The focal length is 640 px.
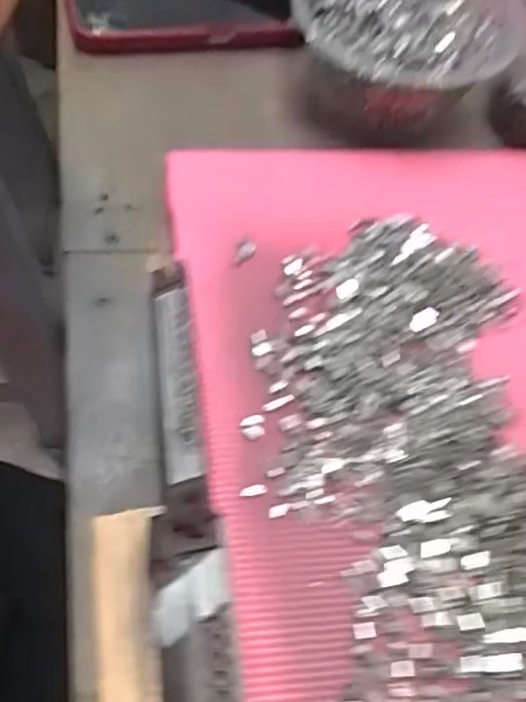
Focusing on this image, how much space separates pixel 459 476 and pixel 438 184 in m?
0.195

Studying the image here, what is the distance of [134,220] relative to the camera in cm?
39.4

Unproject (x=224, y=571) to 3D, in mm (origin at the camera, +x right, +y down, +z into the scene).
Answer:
(-16, 91, 251)

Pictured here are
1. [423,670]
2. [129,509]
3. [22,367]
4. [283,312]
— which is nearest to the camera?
[423,670]

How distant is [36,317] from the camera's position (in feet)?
2.677

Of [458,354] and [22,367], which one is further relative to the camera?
[22,367]

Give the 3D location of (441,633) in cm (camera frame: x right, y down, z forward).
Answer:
(7.4, 12.1, 26.7)

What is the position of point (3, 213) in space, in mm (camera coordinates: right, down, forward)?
(-291, -146, 716)

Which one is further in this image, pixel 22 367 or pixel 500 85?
pixel 22 367

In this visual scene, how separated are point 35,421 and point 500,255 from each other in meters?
0.735

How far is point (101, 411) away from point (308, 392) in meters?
0.102

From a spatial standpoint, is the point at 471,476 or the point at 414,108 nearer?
the point at 471,476

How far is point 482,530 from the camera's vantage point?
0.291 m

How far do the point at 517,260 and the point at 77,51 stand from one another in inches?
12.44

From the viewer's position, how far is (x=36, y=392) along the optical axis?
2.990 ft

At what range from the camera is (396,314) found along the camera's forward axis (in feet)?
1.172

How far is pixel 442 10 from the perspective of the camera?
17.10 inches

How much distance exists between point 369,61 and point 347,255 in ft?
0.388

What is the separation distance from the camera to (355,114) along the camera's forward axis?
0.442 metres

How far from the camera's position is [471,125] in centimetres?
52.8

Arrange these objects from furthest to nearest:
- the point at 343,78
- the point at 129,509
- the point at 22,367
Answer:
the point at 22,367 > the point at 343,78 > the point at 129,509

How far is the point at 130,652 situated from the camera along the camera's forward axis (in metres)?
0.246

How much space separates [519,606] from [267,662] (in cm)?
11.2
